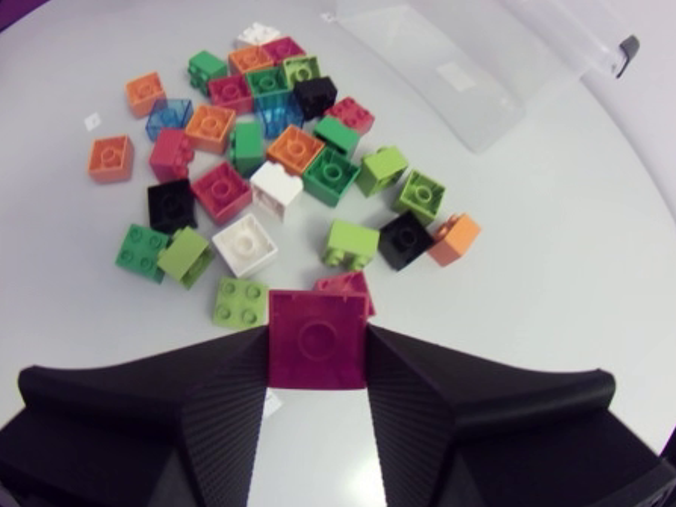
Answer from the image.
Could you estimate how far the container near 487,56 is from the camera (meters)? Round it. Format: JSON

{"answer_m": 0.22}

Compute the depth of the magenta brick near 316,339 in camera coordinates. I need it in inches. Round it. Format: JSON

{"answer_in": 4}

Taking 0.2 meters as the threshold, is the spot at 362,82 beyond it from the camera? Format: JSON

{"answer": true}

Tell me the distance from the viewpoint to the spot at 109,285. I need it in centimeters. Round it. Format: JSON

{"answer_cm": 21}

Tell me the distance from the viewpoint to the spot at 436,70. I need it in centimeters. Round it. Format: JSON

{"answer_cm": 27}

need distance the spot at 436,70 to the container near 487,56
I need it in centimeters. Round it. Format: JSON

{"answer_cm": 6}

